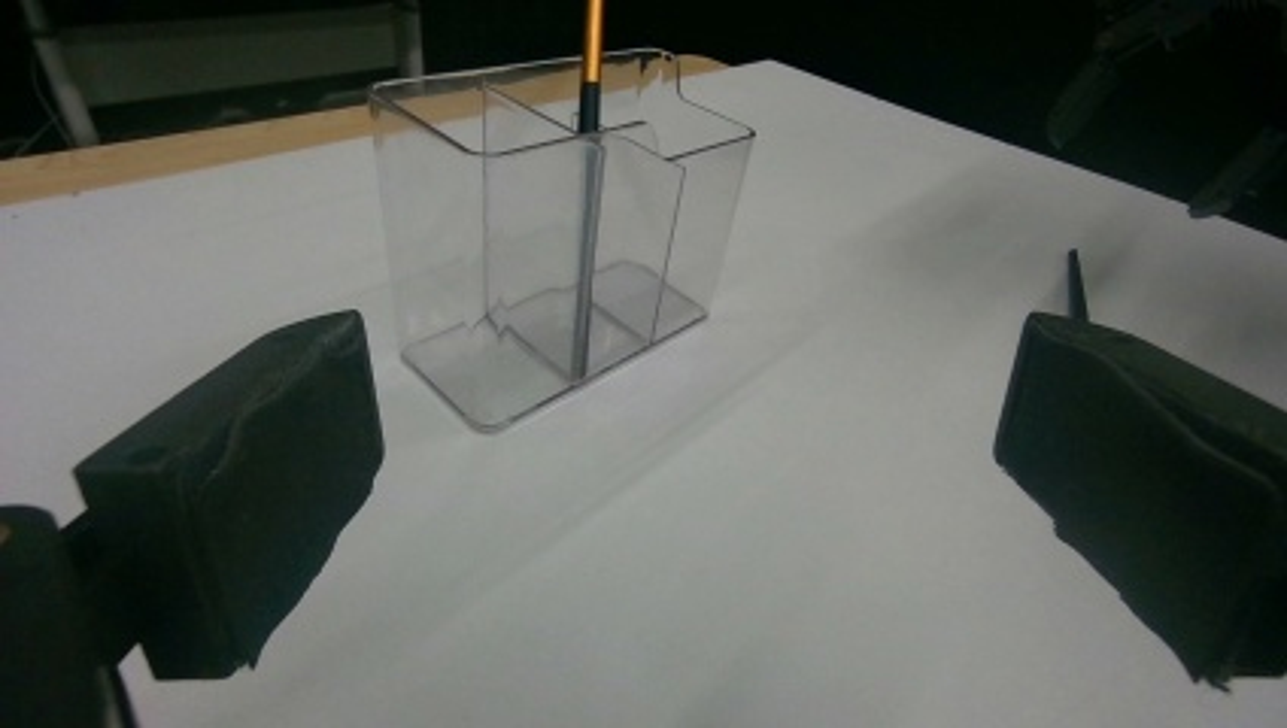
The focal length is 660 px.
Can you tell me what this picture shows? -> A clear, divided plastic holder with a slender stick-like item in it stands on a white surface, with two dark gripper fingers in the foreground.
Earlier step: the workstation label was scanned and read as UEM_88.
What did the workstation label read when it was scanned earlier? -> The workstation label read UEM_88.
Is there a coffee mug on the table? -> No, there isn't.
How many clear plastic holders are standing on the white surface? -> There is one clear plastic holder.
How wide must the gripper open to fit around the container at 563,229 (centimeters)? -> 14.0
